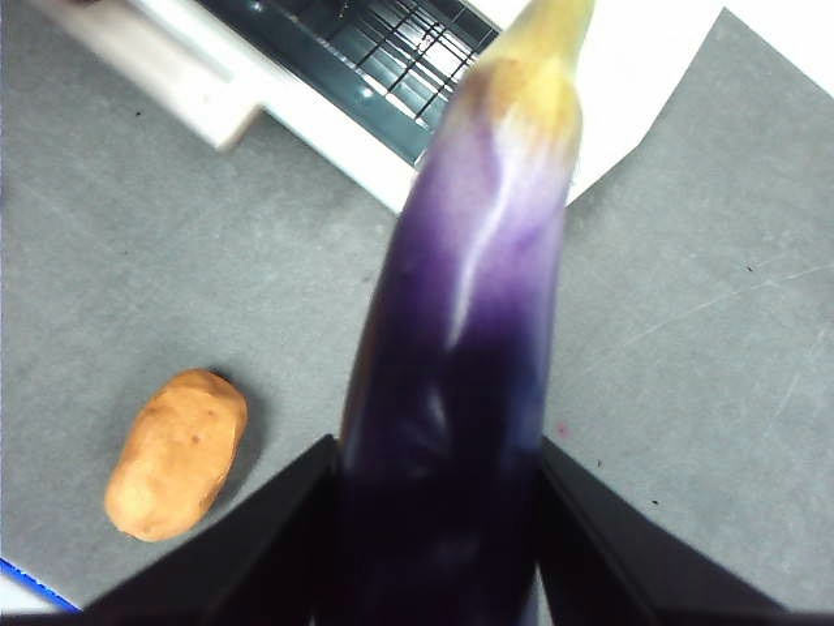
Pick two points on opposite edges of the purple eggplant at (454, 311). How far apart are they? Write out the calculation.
Real size ~ 3.0 cm
Edge pixels: (371, 302), (552, 322)
Apparent size = sqrt((552 - 371)**2 + (322 - 302)**2) = 182 px
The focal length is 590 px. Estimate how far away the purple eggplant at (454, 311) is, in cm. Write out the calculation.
Depth = focal length * real size / apparent size = 590 * 3.0 / 182 = 9.7 cm
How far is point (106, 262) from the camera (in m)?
0.372
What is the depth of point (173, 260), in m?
0.385
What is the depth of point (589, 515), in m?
0.085
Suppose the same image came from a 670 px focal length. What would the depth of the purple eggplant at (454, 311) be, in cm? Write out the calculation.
Depth = focal length * real size / apparent size = 670 * 3.0 / 182 = 11.0 cm
